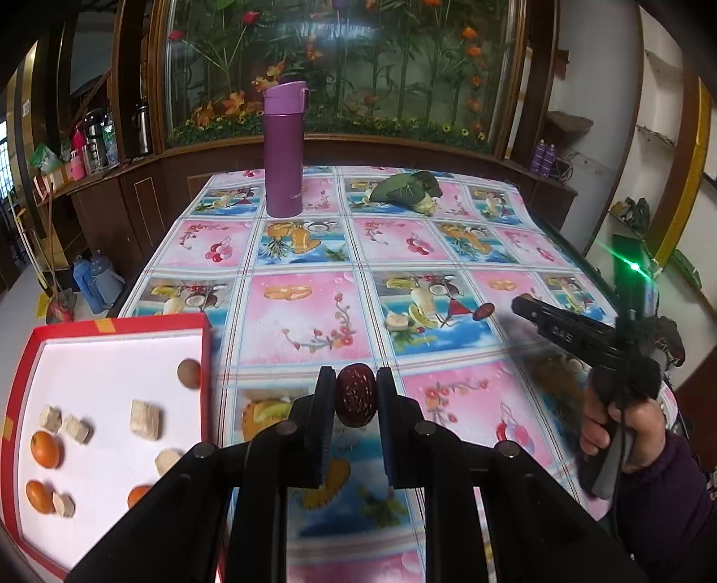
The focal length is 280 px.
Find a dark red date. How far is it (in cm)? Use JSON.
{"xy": [356, 398], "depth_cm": 11.2}
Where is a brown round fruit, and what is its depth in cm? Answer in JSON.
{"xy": [189, 373], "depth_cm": 19.2}
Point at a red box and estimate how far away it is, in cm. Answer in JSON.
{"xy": [120, 324], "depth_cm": 20.2}
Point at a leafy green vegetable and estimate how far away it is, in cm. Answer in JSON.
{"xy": [406, 189], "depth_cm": 48.1}
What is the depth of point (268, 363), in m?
0.239
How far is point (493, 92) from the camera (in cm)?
104.3
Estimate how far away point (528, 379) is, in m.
0.245
